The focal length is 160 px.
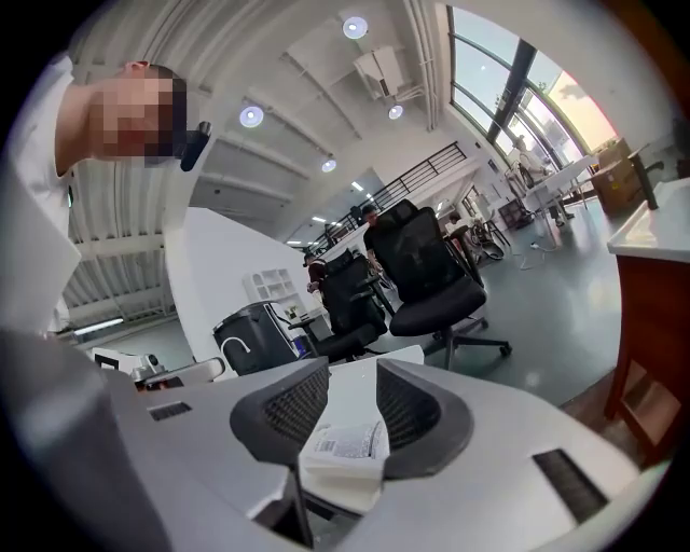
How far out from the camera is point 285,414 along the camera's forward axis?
0.218ft

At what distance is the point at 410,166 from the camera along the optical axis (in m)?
5.132

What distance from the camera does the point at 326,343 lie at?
1.100 meters

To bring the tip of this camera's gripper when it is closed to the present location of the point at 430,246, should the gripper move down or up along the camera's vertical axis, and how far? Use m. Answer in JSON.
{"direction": "up", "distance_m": 0.287}

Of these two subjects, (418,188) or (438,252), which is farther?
(418,188)

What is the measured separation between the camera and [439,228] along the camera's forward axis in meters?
1.041

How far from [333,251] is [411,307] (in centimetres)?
608.7

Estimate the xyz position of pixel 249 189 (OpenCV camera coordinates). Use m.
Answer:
(-3.606, -3.296, 4.987)

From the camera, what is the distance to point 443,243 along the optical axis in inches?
40.20

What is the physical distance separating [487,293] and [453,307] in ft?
4.314

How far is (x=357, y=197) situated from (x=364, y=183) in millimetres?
790

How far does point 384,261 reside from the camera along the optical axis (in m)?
1.264

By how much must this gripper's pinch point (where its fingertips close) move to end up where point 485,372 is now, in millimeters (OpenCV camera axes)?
(731, 439, 530)

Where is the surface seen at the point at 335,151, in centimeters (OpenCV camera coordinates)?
(-50.6, -519.8, 562.6)

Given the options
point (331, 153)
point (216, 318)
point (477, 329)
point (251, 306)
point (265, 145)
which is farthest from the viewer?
point (331, 153)

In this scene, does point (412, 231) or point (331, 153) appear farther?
point (331, 153)

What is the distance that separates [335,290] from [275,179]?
6315 millimetres

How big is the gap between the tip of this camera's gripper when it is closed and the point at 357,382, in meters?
0.406

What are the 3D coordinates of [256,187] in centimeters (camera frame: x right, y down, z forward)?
(-342.9, -343.5, 512.3)

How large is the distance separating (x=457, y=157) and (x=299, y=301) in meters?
6.936

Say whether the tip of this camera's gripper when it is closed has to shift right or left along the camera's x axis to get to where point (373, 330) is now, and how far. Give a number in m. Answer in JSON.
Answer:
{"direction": "right", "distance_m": 0.159}

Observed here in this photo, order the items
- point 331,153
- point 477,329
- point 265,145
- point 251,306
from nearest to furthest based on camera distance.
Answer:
point 477,329 < point 251,306 < point 265,145 < point 331,153

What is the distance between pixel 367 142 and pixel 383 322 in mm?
7206

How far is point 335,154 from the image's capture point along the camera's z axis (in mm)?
5784

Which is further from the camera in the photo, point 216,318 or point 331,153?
point 331,153

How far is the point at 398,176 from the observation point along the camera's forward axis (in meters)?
5.387

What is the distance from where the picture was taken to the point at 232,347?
1312mm
